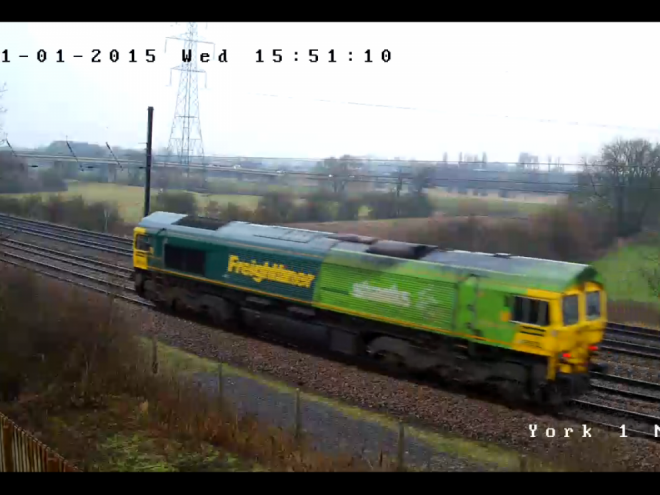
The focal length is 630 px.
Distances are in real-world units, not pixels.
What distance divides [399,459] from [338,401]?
415 centimetres

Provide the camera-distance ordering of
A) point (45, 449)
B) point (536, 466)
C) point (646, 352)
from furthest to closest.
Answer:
point (646, 352), point (536, 466), point (45, 449)

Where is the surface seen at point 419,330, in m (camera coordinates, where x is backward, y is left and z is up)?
(-14.11, -2.01, -1.87)

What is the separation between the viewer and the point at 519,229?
24.9m

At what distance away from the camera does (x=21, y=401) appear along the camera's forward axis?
1204cm

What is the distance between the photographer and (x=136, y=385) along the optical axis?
12925 mm

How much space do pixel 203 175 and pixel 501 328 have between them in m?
26.8

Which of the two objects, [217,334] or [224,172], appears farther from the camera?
[224,172]

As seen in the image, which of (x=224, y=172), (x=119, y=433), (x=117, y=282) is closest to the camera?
(x=119, y=433)

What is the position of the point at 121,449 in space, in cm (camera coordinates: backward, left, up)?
(-1005, 329, -319)

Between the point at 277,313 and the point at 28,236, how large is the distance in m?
23.7

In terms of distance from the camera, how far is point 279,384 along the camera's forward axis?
1384cm

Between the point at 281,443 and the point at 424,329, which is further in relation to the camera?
the point at 424,329

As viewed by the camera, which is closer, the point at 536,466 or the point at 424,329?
the point at 536,466

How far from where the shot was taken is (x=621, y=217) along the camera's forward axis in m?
25.2

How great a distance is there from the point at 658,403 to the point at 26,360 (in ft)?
43.5

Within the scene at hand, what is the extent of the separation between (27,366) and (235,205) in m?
22.4

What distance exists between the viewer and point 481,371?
13.1 metres

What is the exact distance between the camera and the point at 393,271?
577 inches

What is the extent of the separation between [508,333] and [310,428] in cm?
443

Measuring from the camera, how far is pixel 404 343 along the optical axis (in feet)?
47.3

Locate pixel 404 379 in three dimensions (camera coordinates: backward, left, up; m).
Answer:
(-14.22, -1.69, -2.99)

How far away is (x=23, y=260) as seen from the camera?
28.6 m
